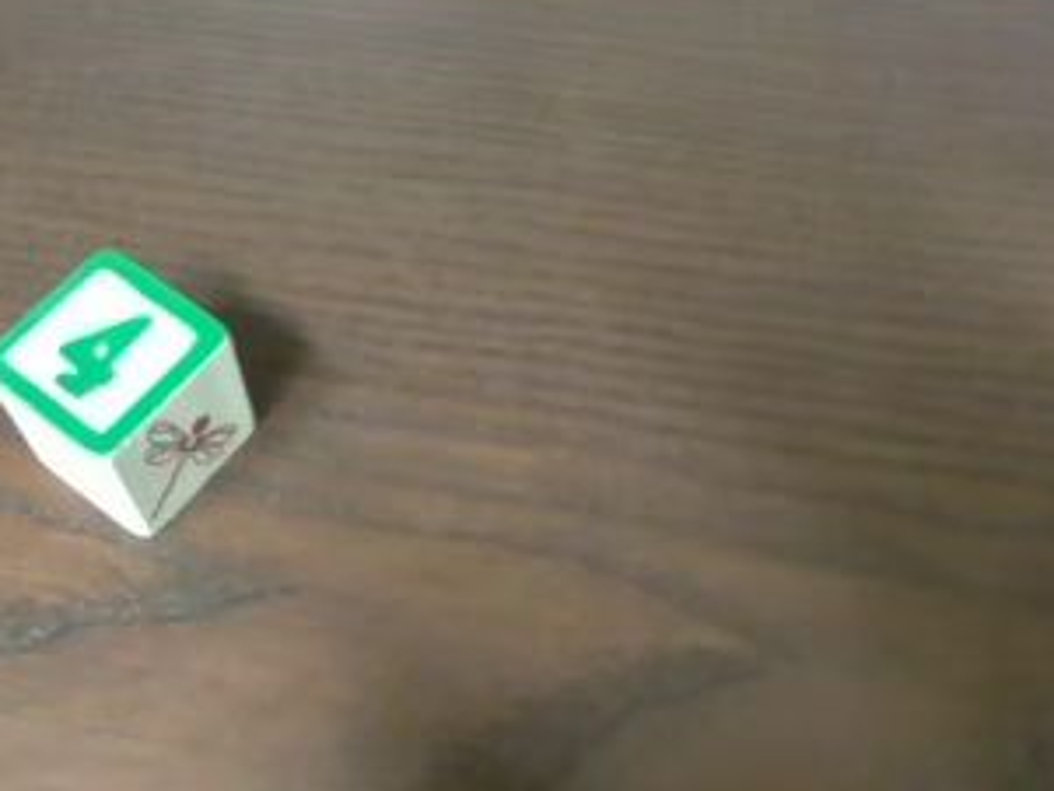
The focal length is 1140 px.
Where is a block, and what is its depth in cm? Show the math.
Pixel: (113, 379)
Edges: (38, 301), (211, 474)
Apparent span = sqrt((211 - 38)^2 + (474 - 301)^2) = 245 px
Actual span: about 4.0 cm
Depth = focal length * actual span / apparent span = 1140 * 4.0 / 245 = 18.6 cm
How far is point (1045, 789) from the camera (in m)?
0.18
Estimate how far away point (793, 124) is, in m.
0.24
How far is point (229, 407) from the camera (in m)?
0.19
